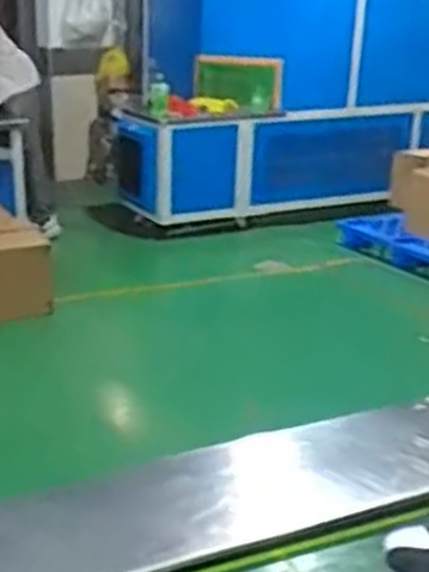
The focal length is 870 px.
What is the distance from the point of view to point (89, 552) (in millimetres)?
1049

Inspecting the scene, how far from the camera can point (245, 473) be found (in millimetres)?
1215

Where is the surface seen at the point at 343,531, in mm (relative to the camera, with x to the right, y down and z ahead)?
(165, 318, 1103)

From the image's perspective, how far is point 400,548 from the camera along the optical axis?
1006 millimetres

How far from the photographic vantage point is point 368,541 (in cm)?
108.1

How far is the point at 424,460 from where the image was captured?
125.2 centimetres

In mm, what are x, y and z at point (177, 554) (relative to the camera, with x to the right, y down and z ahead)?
(-45, 331, 1037)

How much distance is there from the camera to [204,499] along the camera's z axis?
3.732ft

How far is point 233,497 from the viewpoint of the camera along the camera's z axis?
1.16m

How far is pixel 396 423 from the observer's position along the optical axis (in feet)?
4.50

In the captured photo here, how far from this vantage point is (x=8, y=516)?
106.7 centimetres

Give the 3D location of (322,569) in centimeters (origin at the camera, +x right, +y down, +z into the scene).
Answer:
(13.1, 34.7, 104.3)
